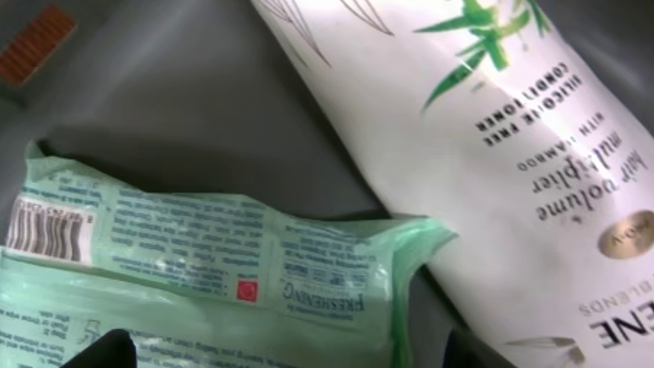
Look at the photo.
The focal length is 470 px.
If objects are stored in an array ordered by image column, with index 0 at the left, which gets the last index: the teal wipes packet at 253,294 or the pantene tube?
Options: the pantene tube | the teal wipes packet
the pantene tube
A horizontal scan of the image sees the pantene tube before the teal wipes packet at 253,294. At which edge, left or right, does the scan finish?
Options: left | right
left
